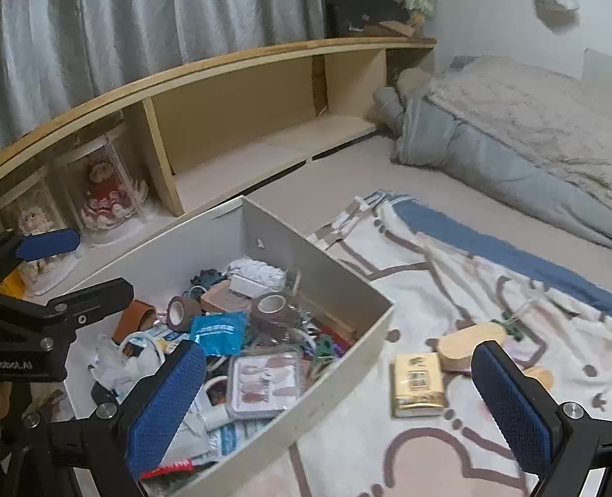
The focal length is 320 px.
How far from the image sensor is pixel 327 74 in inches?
38.73

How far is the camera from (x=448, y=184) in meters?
0.676

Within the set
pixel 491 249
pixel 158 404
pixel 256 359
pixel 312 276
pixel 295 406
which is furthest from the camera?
pixel 491 249

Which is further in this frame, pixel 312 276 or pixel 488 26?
pixel 488 26

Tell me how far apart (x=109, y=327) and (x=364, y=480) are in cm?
35.4

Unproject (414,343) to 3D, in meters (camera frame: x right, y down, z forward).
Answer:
(0.136, 0.121, 0.372)

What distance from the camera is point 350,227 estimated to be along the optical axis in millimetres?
518

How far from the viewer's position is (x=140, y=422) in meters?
0.065

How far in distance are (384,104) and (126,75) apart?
0.718 meters

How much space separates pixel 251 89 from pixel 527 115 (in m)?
0.750

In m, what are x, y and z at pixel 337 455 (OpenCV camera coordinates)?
(0.027, 0.211, 0.271)

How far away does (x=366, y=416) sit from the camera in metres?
0.305

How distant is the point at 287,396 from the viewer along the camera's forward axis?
262 mm

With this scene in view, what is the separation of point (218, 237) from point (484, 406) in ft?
1.330

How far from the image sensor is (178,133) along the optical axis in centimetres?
75.7

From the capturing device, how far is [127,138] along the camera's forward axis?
533 mm

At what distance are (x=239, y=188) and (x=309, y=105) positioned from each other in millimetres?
524

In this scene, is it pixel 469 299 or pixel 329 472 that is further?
pixel 469 299

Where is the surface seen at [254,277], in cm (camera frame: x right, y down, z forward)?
(-6.6, 3.7, 40.1)

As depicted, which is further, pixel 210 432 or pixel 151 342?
pixel 151 342

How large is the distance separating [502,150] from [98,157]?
2.879ft

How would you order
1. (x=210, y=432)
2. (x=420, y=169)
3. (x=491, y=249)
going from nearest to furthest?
(x=210, y=432) → (x=491, y=249) → (x=420, y=169)

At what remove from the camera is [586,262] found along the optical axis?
0.433 meters
